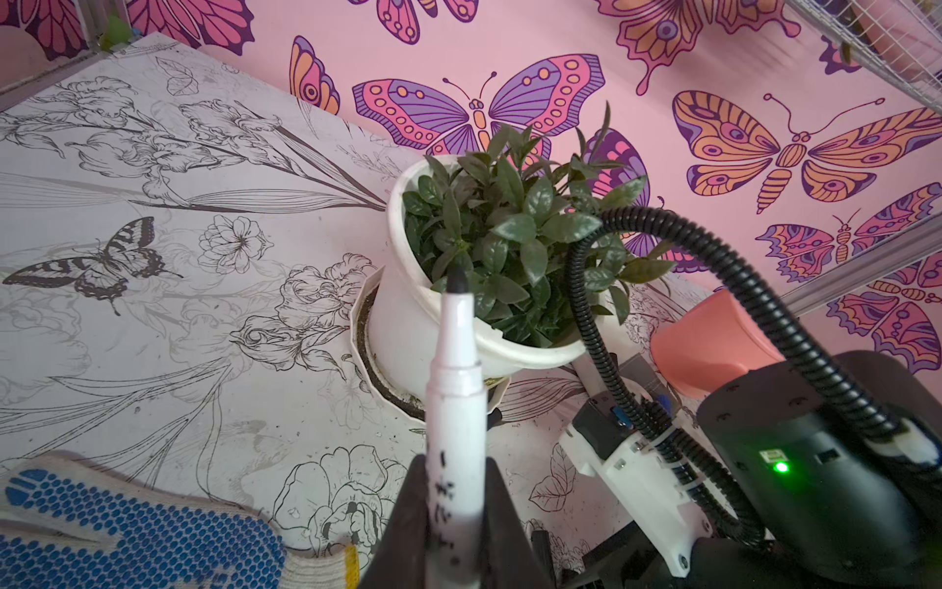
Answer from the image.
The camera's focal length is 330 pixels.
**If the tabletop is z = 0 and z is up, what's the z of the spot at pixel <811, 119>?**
268 mm

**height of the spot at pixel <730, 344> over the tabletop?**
92 mm

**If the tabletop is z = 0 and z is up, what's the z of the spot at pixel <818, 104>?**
282 mm

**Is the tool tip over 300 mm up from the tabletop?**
No

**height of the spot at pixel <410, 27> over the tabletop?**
129 mm

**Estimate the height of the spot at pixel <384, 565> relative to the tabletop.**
210 mm

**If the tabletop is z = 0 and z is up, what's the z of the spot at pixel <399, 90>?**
59 mm

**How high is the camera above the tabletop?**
276 mm

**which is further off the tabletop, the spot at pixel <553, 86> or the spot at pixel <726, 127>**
The spot at pixel <726, 127>

